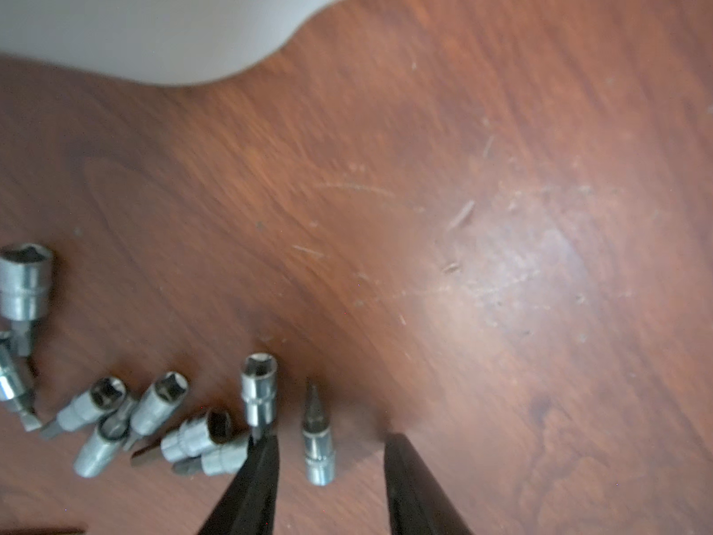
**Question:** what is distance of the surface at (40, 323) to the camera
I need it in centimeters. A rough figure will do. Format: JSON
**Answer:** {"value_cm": 9}

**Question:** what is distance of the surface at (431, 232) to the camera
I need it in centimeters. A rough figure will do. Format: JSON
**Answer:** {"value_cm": 8}

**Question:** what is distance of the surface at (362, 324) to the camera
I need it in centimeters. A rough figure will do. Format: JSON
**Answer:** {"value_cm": 9}

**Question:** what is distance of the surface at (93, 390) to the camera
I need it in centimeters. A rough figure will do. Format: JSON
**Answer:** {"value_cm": 9}

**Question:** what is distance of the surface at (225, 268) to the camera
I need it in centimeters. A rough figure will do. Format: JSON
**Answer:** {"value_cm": 8}

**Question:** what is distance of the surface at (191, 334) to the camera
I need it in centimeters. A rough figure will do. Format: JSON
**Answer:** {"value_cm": 9}

